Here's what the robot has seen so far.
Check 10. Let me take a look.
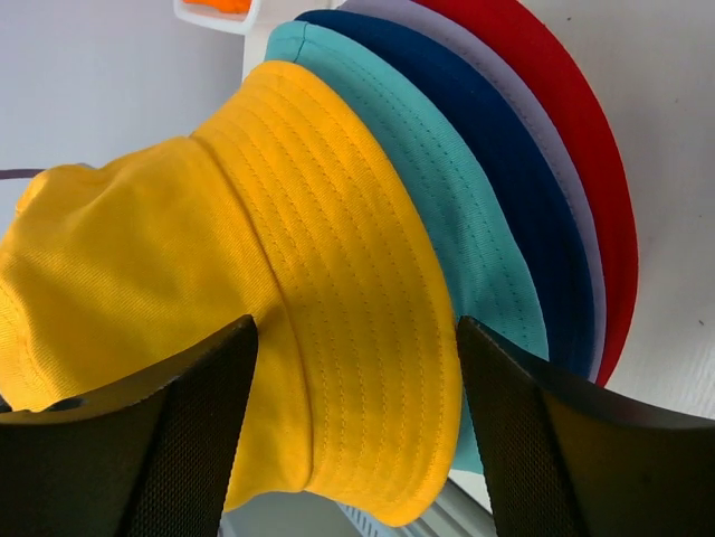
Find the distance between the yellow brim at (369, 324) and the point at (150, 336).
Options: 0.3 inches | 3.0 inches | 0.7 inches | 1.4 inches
3.0 inches

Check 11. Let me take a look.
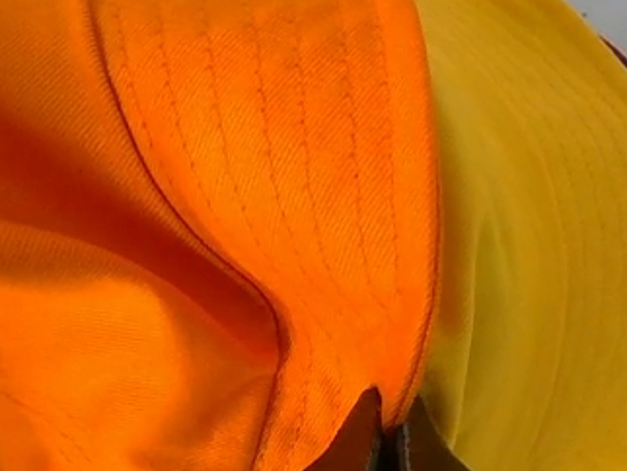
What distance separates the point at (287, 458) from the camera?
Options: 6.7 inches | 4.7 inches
6.7 inches

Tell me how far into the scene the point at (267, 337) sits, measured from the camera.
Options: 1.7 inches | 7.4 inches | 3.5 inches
7.4 inches

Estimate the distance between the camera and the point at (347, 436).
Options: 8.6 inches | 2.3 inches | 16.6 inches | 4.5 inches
4.5 inches

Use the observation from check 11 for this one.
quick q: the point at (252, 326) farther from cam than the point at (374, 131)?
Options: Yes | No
Yes

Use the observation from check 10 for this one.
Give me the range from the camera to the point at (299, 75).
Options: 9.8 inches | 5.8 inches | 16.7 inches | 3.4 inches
5.8 inches

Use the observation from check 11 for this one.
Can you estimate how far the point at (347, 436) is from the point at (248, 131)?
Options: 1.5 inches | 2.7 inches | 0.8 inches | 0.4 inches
2.7 inches

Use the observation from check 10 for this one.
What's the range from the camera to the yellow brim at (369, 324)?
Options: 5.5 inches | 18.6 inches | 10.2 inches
5.5 inches

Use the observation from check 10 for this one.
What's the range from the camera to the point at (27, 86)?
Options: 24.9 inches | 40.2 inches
24.9 inches

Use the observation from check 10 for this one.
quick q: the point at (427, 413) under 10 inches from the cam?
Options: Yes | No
Yes

